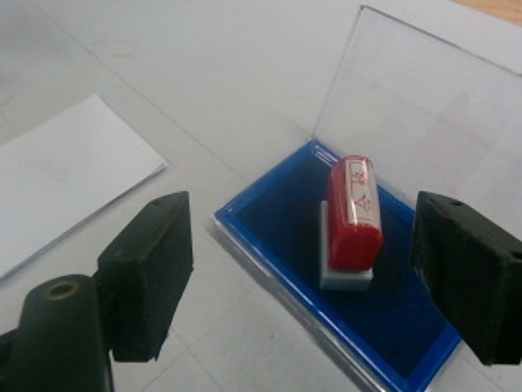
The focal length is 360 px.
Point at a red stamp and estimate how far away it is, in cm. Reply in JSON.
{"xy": [353, 214], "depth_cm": 14.4}
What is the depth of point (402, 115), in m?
0.208
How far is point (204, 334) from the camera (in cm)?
18.0
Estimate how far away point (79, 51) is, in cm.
32.8
